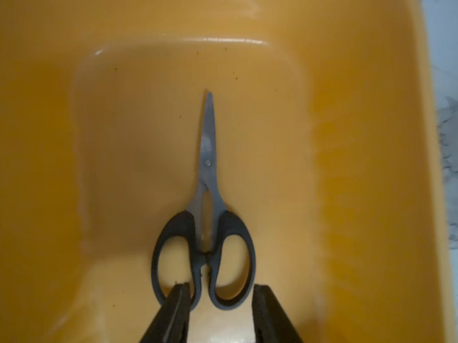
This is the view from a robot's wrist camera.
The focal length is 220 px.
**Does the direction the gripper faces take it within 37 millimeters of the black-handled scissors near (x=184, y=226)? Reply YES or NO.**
YES

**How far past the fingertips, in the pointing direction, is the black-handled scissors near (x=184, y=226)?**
around 36 millimeters

